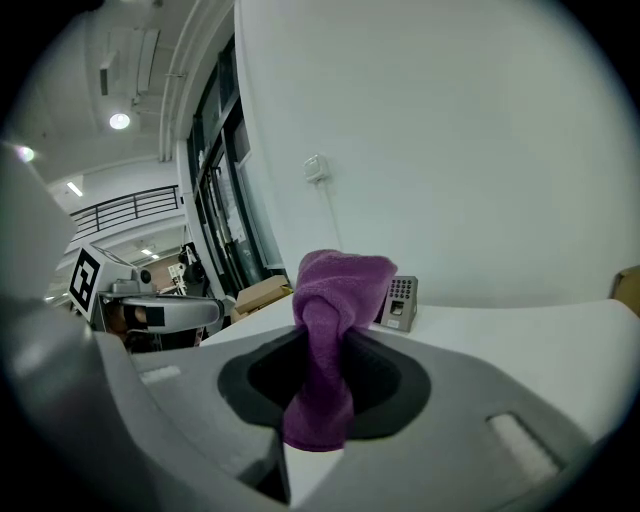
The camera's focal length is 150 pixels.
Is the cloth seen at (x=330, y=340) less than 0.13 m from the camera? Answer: yep
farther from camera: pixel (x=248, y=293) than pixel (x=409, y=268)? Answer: yep
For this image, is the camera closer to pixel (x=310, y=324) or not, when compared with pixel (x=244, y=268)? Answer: yep
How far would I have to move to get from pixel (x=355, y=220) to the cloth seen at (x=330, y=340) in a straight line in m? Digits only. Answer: 0.480
